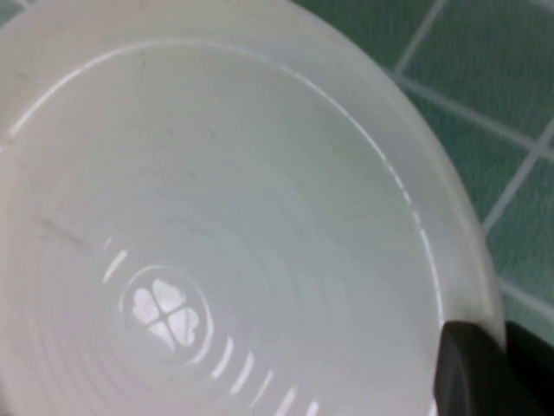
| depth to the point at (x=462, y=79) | 7.4 in |
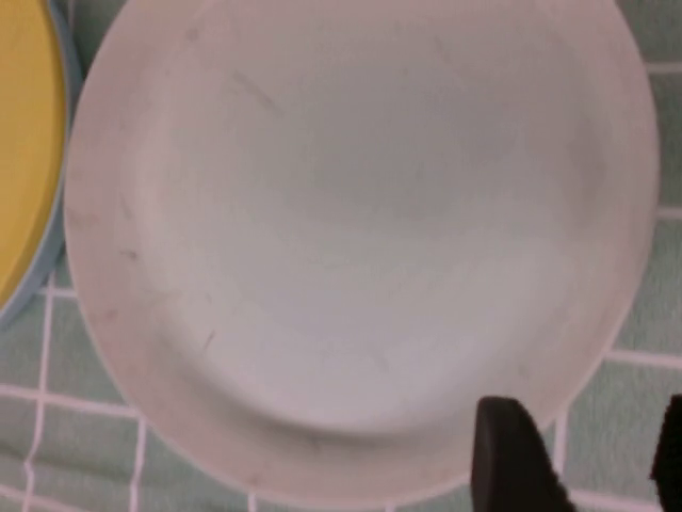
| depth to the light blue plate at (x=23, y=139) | 10.2 in |
